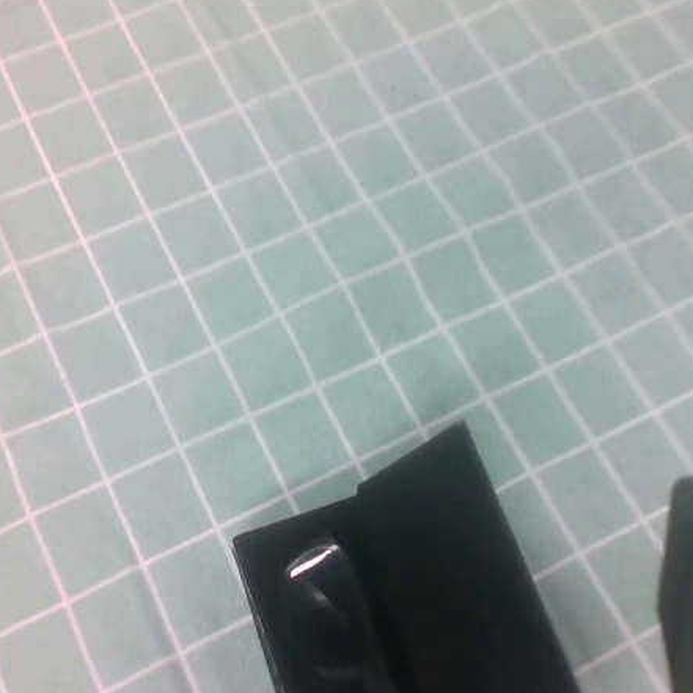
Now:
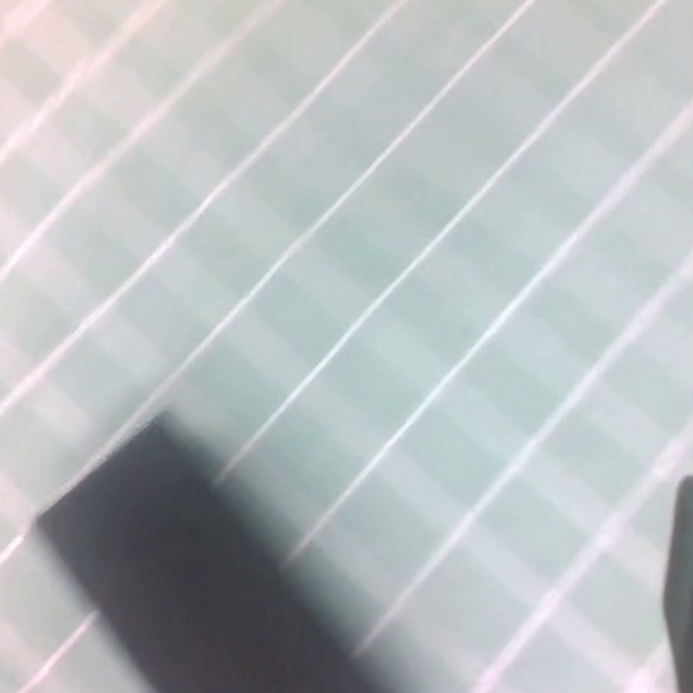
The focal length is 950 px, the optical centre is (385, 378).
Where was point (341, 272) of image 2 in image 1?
[512, 429]
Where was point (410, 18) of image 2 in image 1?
[638, 249]
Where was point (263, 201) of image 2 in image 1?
[469, 349]
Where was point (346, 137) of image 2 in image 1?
[553, 323]
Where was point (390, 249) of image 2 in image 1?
[558, 425]
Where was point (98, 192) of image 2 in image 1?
[343, 293]
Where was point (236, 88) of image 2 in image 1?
[479, 253]
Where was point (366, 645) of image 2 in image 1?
out of view
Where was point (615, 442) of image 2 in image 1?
out of view
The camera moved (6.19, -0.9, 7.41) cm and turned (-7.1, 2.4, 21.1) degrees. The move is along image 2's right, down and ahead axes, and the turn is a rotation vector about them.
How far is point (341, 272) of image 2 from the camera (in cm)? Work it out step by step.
In image 1: (512, 429)
Lens distortion: small
Corrected for the turn = (512, 429) rotated by (7.1, -2.4, -21.1) degrees = (461, 272)
Parallax in x = 461 - 341 = 120 px
Pixels from centre = 461 - 385 = 76 px
Depth = (focal length × move right - pixels from centre × move ahead) / parallax = (950 × 6.19 - 76 × 7.41) / 120 = (5880.5 - 563.16) / 120 = 5317.34 / 120 = 44.3 cm
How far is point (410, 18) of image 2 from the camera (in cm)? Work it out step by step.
In image 1: (638, 249)
Lens distortion: small
Corrected for the turn = (638, 249) rotated by (7.1, -2.4, -21.1) degrees = (517, 53)
Parallax in x = 517 - 410 = 107 px
Pixels from centre = 517 - 385 = 132 px
Depth = (focal length × move right - pixels from centre × move ahead) / parallax = (950 × 6.19 - 132 × 7.41) / 107 = (5880.5 - 978.12) / 107 = 4902.38 / 107 = 45.8 cm
